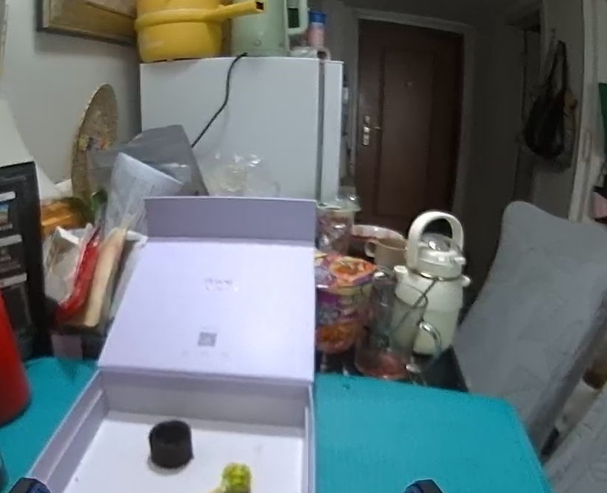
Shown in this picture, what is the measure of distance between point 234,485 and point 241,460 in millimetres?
50

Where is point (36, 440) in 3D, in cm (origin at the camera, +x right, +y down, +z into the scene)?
(-27.1, 18.9, 37.2)

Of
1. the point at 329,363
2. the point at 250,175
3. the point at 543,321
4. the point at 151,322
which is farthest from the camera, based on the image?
the point at 250,175

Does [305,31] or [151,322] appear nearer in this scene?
[151,322]

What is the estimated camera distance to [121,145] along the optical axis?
0.703 m

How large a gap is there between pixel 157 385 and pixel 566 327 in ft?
2.089

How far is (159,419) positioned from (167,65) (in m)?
0.923

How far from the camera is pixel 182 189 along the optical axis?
0.681m

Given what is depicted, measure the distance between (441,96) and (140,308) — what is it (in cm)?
375.2

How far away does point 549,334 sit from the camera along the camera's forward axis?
2.286 feet

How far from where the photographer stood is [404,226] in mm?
4032

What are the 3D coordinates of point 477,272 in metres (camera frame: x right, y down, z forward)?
(1.352, 0.144, 3.343)

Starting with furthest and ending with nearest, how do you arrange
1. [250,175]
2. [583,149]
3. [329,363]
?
[583,149] → [250,175] → [329,363]

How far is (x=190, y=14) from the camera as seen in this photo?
3.223ft

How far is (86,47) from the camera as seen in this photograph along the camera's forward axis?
92.5cm

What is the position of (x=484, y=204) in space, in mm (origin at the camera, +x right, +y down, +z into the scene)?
(1396, -374, 3323)

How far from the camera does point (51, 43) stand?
78.8cm

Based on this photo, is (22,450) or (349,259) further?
(349,259)

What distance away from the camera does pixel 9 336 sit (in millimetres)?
406

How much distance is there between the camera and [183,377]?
420 millimetres

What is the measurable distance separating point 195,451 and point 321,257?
36.5 centimetres

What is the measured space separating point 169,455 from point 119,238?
0.311 m

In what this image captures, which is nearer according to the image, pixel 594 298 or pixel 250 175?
pixel 594 298
